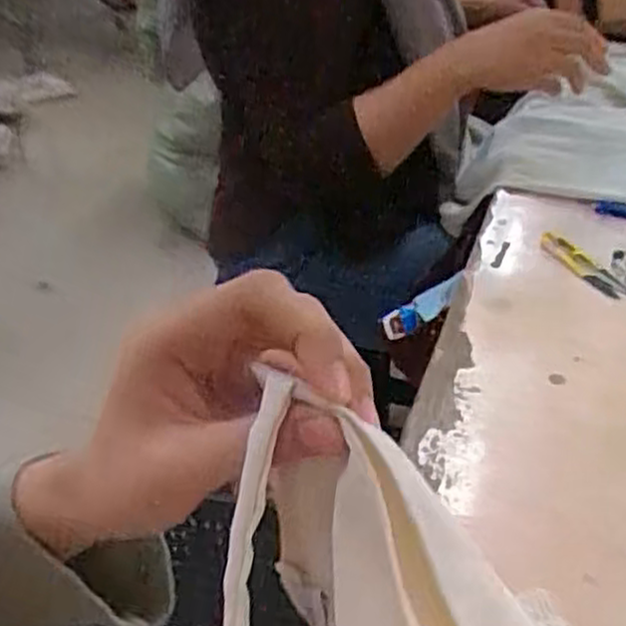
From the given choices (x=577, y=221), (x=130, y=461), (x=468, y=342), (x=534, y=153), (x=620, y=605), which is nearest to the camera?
(x=130, y=461)

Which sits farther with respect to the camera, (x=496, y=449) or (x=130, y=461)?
(x=496, y=449)

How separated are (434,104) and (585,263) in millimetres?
212

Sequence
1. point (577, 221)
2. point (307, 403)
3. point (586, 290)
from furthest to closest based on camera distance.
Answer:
point (577, 221), point (586, 290), point (307, 403)

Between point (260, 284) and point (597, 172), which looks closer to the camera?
point (260, 284)

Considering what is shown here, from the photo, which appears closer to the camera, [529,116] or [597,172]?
[597,172]

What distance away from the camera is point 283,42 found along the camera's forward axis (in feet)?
2.69

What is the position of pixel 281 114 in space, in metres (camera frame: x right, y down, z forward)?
(-0.034, -0.226, 0.921)

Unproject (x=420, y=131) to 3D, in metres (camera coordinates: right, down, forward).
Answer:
(0.108, -0.180, 0.782)

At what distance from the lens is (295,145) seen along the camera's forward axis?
3.143 ft

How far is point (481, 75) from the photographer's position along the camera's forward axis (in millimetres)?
702

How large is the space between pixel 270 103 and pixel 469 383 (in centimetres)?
51.8

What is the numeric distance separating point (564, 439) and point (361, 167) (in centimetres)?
52.8

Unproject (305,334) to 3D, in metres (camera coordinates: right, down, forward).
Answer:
(-0.002, 0.006, 0.220)

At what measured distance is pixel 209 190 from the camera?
7.036 feet

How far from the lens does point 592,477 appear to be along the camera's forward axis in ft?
1.43

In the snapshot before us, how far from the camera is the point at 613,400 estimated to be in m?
0.49

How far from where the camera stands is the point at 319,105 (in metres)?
0.87

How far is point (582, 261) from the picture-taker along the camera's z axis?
0.64m

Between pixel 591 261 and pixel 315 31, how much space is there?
345mm

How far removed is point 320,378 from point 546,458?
28.1 cm

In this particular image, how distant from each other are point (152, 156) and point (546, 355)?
6.373ft

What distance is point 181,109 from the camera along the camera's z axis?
208.5 centimetres
